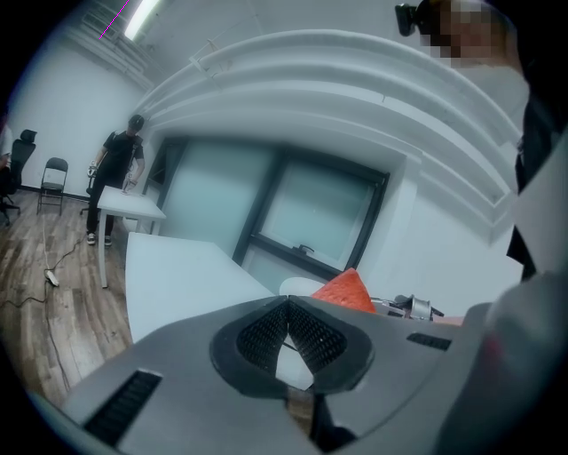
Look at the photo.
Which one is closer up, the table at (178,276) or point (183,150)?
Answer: the table at (178,276)
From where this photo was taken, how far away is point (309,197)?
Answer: 1.056 m
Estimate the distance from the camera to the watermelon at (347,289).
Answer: 0.161 m
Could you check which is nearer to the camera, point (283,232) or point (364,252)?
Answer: point (364,252)
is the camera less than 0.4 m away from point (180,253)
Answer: no
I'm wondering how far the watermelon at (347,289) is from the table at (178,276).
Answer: 0.606 m
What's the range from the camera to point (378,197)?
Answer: 0.861 m
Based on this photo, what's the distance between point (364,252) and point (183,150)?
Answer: 2.535 m
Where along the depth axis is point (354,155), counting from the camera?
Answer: 0.849 m
